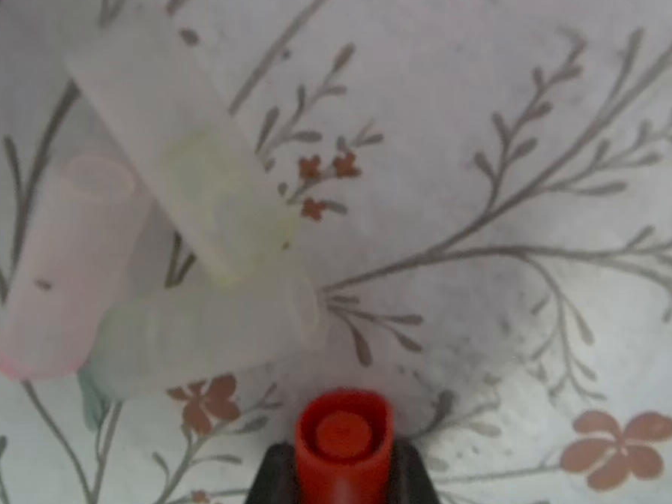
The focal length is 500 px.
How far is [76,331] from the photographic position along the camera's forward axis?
94 mm

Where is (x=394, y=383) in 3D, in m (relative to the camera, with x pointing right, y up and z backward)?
(0.011, -0.021, -0.093)

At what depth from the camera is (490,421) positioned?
9.4 centimetres

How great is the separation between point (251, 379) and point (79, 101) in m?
0.054

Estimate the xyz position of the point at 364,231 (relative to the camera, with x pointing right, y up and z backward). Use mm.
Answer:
(5, 3, -81)

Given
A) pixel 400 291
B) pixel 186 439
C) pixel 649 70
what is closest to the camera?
pixel 649 70

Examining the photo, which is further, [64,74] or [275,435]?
[275,435]

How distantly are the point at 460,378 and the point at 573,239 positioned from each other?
0.030m

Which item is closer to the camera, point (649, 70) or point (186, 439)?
point (649, 70)

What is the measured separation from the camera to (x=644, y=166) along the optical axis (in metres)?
0.071

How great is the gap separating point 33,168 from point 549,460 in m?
0.103

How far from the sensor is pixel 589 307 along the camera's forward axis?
0.081 m

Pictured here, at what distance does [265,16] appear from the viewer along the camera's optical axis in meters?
0.069

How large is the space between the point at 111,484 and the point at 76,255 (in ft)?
0.177

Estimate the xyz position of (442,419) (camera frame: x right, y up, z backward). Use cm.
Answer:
(1.9, -2.8, -9.5)

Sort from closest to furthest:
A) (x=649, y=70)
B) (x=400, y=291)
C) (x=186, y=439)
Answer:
(x=649, y=70) → (x=400, y=291) → (x=186, y=439)

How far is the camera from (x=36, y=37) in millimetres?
75

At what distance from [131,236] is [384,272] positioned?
1.70 inches

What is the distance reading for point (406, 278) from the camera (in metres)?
0.084

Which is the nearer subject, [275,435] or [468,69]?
[468,69]

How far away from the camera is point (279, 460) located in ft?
0.298

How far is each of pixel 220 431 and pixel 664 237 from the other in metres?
0.085

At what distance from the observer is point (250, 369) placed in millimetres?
96
